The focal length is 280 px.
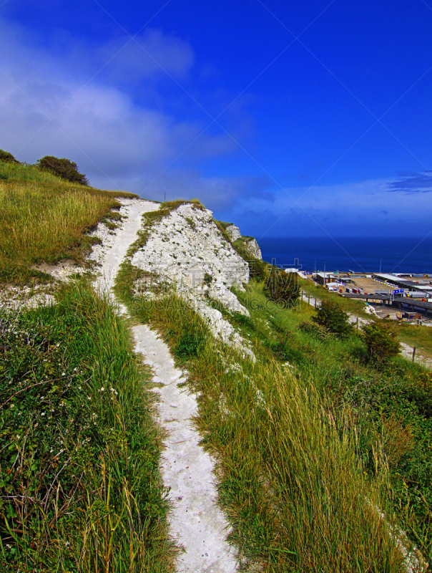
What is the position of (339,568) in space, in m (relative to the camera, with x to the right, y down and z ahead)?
(1.12, 2.56, 2.50)

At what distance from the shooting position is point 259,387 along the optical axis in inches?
200

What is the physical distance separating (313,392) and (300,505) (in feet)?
7.91

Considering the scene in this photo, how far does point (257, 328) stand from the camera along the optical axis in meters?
12.0

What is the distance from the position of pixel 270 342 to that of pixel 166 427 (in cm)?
695

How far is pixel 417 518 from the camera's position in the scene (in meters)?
3.64

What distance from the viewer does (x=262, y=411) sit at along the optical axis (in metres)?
4.40

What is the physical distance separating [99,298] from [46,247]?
4765 millimetres

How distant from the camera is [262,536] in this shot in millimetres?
2898

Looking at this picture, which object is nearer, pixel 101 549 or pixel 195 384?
pixel 101 549

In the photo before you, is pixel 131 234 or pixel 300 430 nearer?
pixel 300 430

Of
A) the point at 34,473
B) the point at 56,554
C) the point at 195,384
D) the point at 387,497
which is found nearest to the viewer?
the point at 56,554

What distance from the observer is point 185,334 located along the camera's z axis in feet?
22.7

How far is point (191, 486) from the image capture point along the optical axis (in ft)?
11.6

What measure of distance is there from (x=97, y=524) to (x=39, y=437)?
117 cm

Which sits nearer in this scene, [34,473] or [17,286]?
[34,473]

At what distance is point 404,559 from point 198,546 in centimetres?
213

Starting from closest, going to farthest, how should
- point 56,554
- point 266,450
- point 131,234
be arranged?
point 56,554, point 266,450, point 131,234

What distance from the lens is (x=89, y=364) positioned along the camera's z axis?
4824 millimetres

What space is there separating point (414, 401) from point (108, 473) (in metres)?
7.24

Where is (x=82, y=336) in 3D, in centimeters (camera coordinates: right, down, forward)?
(-270, 102, 557)

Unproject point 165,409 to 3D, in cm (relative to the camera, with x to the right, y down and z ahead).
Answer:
(-89, 216, 484)

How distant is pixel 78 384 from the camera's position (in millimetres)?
4000
